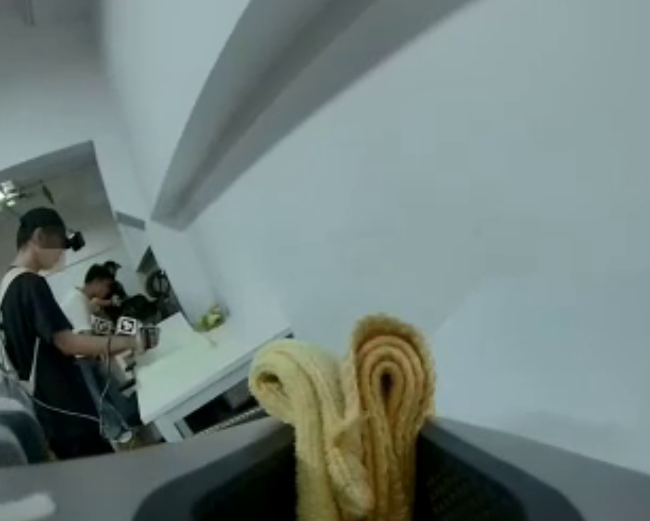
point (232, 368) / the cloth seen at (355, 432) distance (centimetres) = 114.3
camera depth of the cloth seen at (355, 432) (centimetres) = 7.8
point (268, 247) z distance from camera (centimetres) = 111.4
